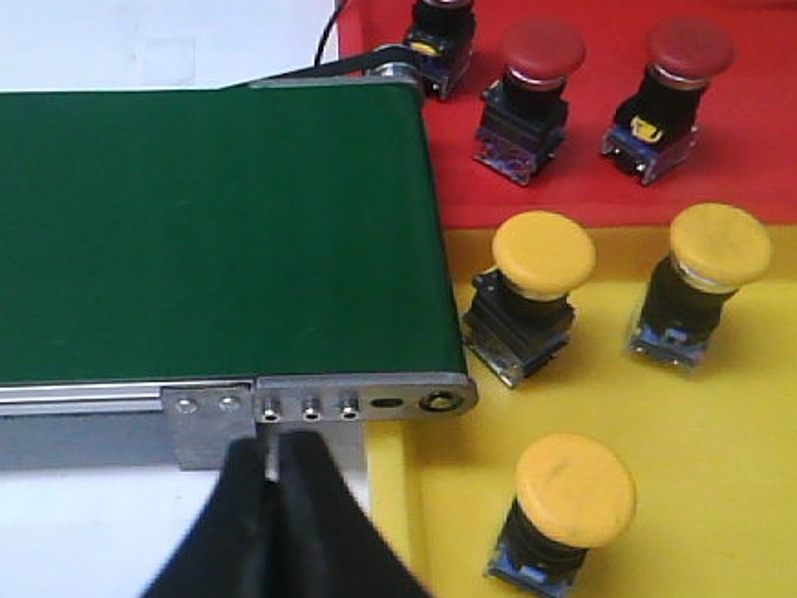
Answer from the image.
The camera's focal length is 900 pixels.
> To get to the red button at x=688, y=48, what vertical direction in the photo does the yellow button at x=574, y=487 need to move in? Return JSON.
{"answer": "up"}
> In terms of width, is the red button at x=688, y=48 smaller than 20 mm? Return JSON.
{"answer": false}
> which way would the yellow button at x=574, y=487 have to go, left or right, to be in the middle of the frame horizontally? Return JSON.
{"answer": "left"}
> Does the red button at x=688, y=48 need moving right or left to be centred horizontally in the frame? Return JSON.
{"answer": "left"}
